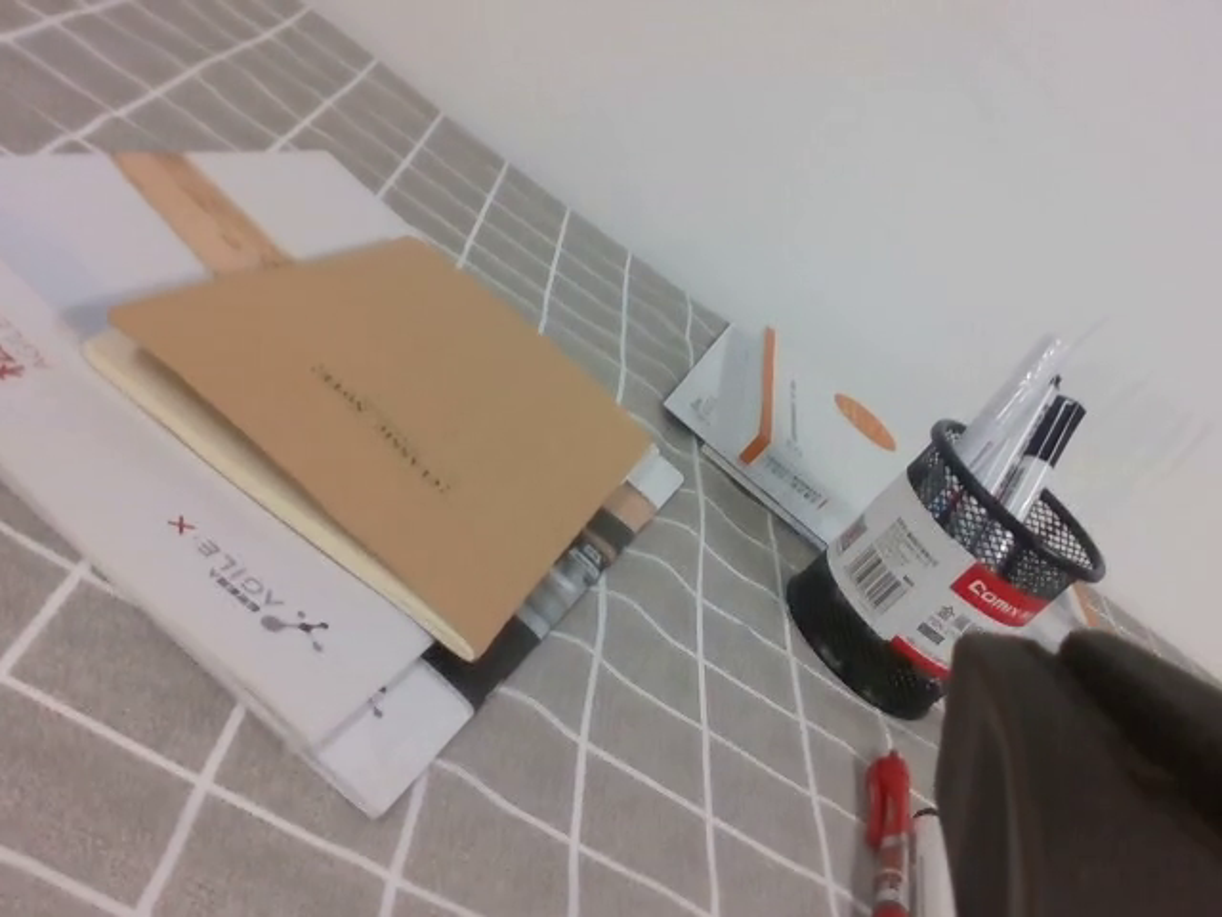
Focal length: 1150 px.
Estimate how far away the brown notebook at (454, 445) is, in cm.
39.7
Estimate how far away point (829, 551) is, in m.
0.503
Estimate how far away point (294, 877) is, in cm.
25.0
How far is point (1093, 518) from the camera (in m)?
0.825
